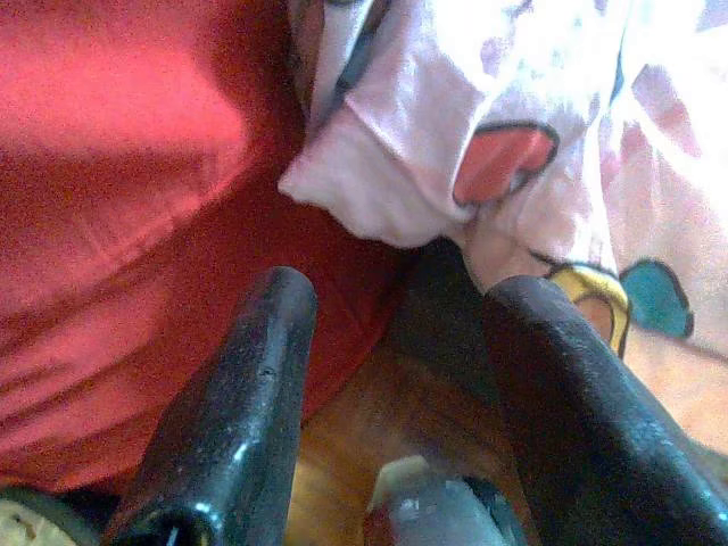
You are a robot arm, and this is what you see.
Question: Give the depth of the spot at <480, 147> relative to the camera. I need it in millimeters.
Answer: 220 millimeters from the camera.

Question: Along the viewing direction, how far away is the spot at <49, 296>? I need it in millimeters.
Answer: About 162 millimeters.

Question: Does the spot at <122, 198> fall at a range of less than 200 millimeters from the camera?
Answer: yes

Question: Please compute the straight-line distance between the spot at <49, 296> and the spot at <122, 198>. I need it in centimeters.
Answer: 4.5 centimeters

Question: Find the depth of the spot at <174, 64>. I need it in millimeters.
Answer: 149 millimeters, roughly.

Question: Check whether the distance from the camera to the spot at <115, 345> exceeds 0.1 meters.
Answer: yes

